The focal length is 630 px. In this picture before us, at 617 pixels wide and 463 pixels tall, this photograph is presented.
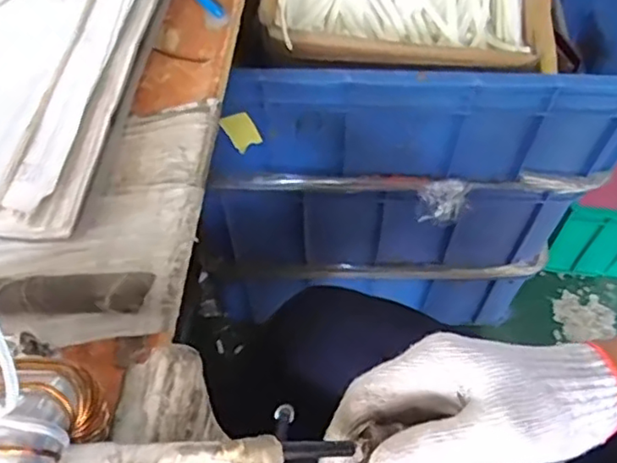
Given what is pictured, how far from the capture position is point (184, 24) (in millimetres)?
592

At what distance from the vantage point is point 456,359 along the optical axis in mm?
309

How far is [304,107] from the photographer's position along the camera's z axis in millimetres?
718

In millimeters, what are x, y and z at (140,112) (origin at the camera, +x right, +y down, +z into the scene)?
(-138, -97, 536)

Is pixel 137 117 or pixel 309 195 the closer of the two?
pixel 137 117

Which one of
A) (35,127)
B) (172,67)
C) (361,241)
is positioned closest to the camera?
(35,127)

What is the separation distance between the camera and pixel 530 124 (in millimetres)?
721

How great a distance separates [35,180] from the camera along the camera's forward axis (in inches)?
18.25

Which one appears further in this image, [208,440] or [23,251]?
[23,251]

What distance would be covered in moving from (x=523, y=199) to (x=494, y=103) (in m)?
0.224

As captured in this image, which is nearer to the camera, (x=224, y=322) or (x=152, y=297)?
(x=152, y=297)

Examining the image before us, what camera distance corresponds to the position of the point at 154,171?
0.504m

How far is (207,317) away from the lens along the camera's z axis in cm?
126.5

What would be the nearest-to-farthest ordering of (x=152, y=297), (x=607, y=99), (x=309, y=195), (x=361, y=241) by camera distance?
(x=152, y=297)
(x=607, y=99)
(x=309, y=195)
(x=361, y=241)

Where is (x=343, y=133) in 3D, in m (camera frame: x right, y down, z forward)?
(0.043, -0.117, 0.758)

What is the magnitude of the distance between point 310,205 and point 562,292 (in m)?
0.653

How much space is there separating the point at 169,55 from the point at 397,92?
24.9 centimetres

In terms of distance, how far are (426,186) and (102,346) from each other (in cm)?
50.2

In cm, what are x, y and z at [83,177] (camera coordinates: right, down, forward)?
(-16.5, -3.9, 47.5)

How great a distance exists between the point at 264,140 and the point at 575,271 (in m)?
0.797

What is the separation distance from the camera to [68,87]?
20.30 inches

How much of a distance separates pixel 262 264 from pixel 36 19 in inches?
21.35

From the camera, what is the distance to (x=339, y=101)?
2.317 feet
